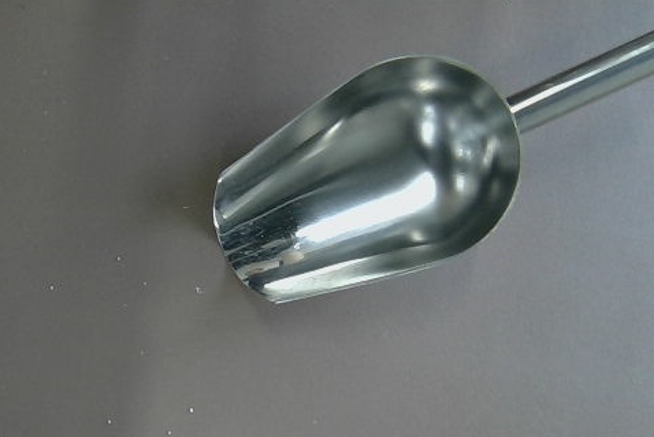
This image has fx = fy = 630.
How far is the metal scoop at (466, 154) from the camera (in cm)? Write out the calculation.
True size ≈ 8.7 cm
Edge pixels: (404, 58), (504, 212)
Size in pixels = √((504 − 404)² + (212 − 58)²) = 184 px
Distance = focal length × true size / size in pixels = 630 × 8.7 / 184 = 29.8 cm
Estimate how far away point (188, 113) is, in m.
0.33
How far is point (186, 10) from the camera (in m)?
0.33
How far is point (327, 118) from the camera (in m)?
0.31
